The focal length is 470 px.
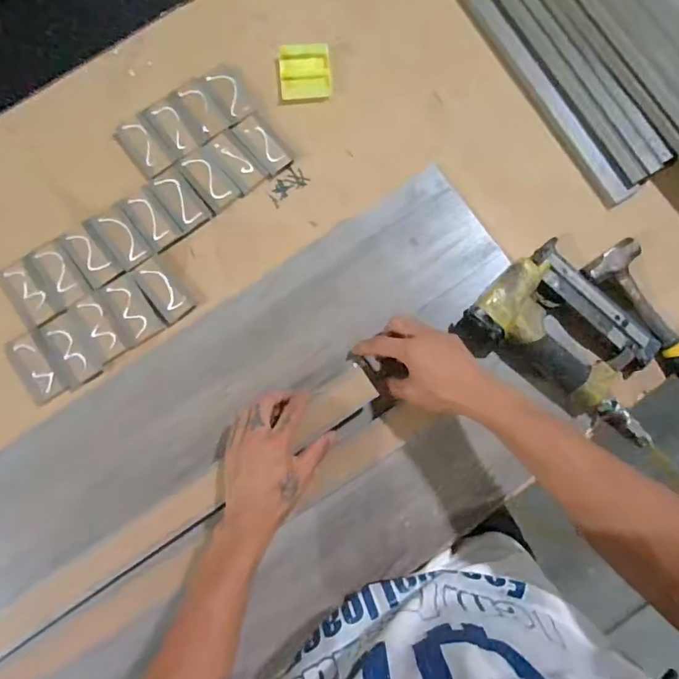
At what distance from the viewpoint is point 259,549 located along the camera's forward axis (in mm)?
417

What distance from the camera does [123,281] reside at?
0.550 metres

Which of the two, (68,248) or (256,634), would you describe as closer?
(256,634)

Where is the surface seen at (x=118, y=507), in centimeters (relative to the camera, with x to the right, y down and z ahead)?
(-24.0, 18.3, 50.9)

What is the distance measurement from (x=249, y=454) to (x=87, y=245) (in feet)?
1.078

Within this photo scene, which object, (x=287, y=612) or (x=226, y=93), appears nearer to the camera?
(x=287, y=612)

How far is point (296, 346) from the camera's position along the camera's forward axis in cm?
58.0

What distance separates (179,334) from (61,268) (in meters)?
0.162

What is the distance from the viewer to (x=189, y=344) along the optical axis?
0.541 m

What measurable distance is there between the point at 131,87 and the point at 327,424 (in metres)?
0.499

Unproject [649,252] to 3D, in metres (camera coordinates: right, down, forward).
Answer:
(0.391, -0.110, 0.590)

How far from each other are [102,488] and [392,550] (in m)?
0.320

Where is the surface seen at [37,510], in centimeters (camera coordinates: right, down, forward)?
(-32.0, 18.1, 49.6)

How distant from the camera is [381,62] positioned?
0.602m

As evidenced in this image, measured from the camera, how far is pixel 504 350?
1.796 feet

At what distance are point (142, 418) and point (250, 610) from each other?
232 mm

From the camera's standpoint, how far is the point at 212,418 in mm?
538

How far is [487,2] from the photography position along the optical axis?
613 millimetres

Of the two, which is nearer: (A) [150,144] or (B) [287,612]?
(B) [287,612]

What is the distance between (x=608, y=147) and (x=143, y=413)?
0.644m

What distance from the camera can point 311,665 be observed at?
39.4 centimetres
